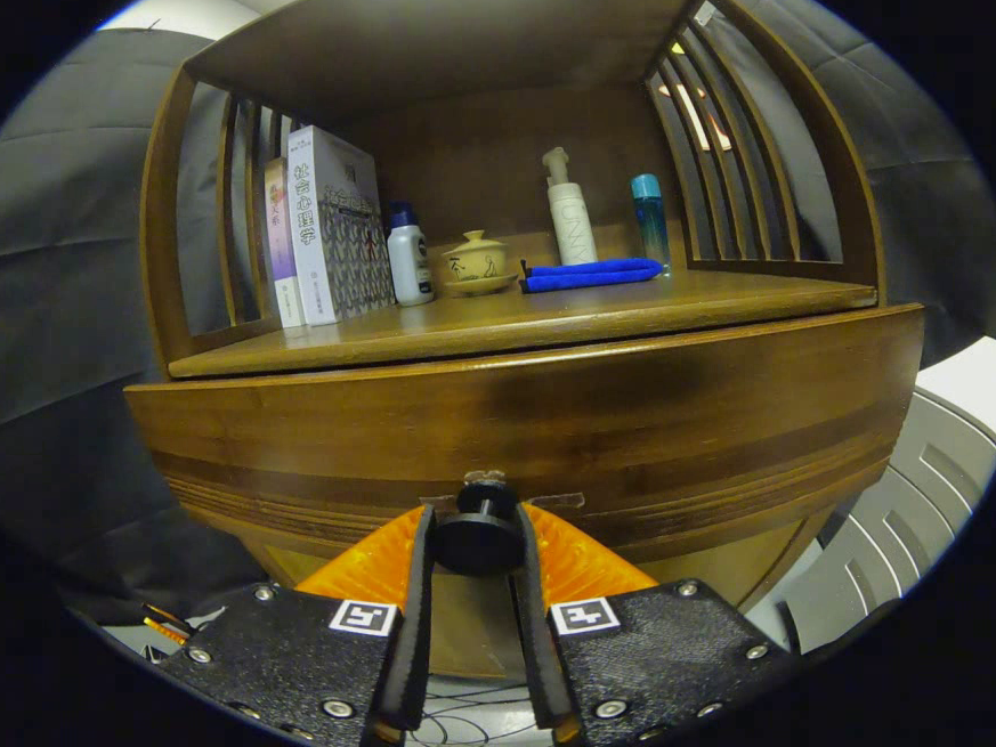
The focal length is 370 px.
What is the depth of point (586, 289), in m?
0.326
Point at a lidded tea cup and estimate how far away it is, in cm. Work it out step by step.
Pixel: (475, 260)
Endpoints: (445, 265), (506, 261)
Size in pixels = sqrt((506 - 445)**2 + (265 - 261)**2) = 61 px
Physical size ~ 7.0 cm
Distance = focal length * physical size / size in pixels = 370 * 7.0 / 61 = 42.5 cm
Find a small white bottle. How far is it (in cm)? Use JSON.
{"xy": [410, 257], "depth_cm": 40.7}
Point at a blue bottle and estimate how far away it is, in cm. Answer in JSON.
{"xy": [649, 217], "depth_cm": 38.4}
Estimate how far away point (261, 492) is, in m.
0.192
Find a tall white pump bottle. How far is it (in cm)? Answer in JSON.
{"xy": [571, 211], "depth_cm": 40.8}
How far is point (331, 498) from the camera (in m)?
0.180
